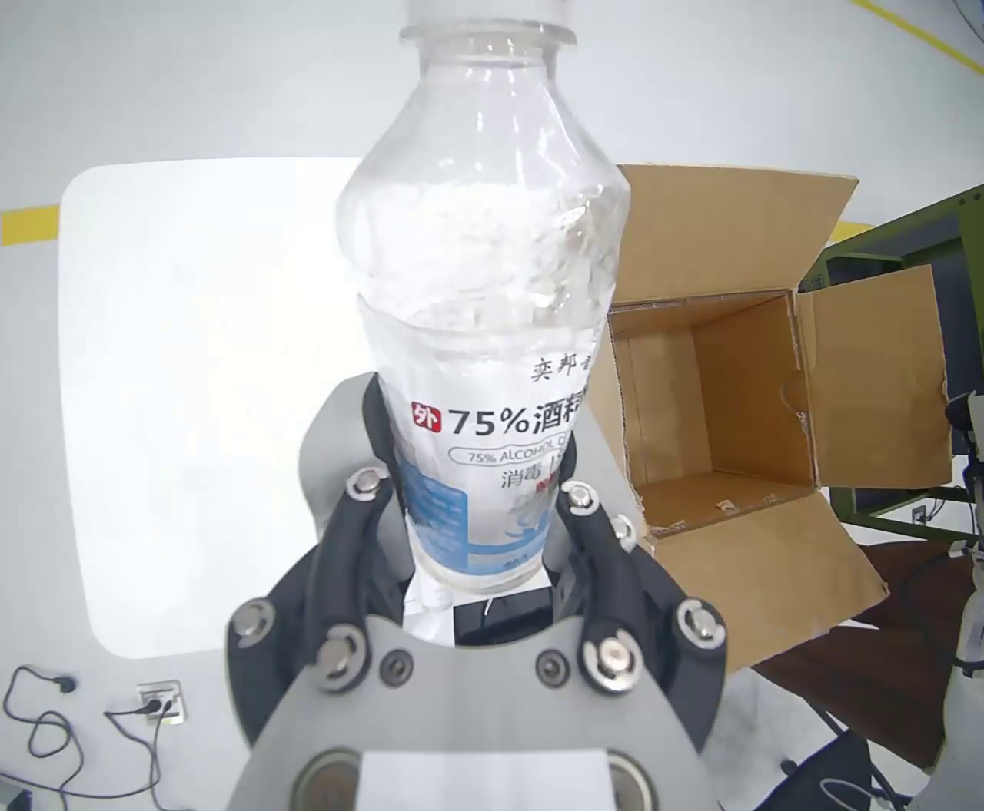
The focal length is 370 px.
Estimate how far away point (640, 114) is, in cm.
61.8
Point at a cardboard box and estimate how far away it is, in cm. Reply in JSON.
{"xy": [739, 392], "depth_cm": 48.7}
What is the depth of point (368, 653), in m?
0.059
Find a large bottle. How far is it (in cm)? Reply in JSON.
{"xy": [483, 218], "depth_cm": 6.3}
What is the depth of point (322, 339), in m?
0.457
